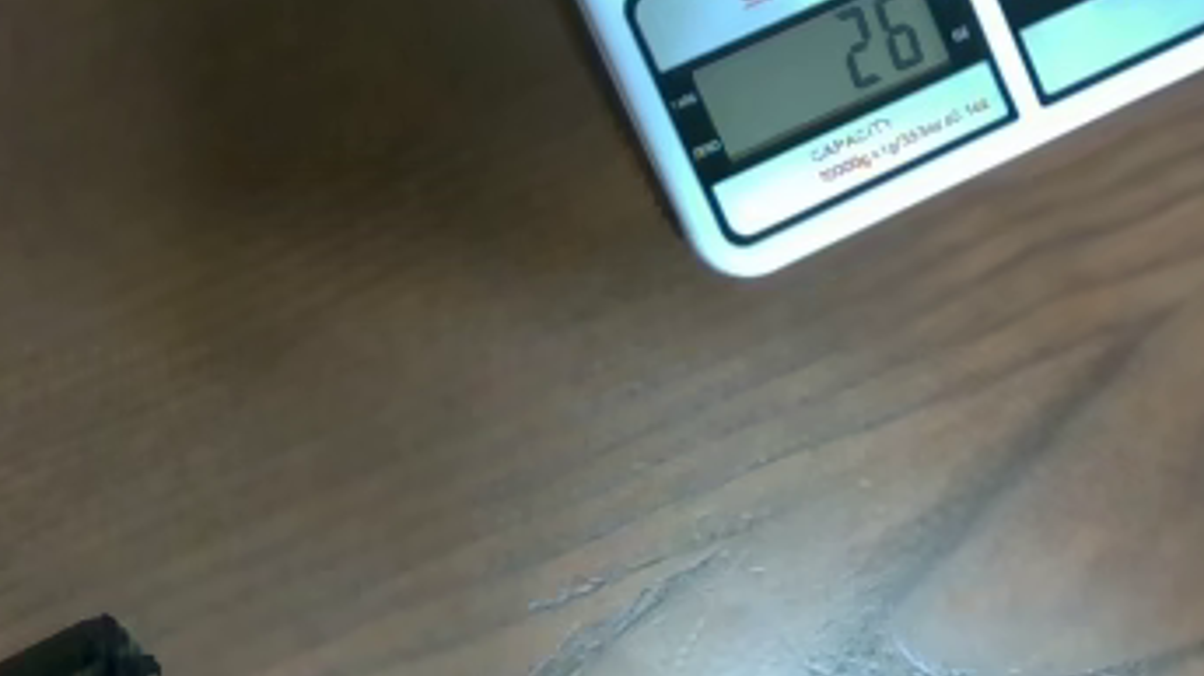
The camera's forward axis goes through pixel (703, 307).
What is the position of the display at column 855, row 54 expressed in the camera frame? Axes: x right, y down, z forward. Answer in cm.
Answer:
[3.0, -5.1, 23.2]
